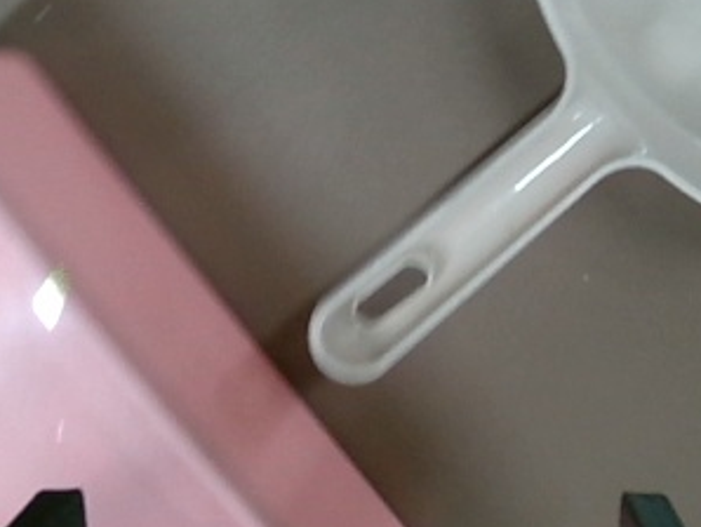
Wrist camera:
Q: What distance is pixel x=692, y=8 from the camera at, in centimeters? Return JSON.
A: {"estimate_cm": 33.7}
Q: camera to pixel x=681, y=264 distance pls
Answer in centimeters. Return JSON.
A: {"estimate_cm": 37.2}
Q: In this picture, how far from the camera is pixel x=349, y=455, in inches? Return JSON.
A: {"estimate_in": 16.8}
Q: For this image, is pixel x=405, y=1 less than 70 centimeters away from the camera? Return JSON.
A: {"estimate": true}
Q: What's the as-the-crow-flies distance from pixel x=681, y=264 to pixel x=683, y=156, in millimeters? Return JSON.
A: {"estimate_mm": 57}
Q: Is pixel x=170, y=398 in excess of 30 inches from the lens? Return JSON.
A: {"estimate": false}
